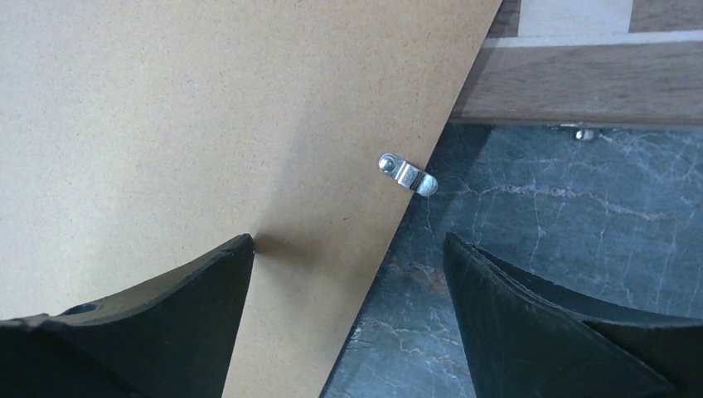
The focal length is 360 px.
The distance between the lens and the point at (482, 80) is 0.12 m.
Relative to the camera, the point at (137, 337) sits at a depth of 0.07 m.
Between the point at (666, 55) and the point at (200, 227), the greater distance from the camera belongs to the point at (200, 227).
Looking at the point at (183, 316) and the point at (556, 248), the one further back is the point at (556, 248).
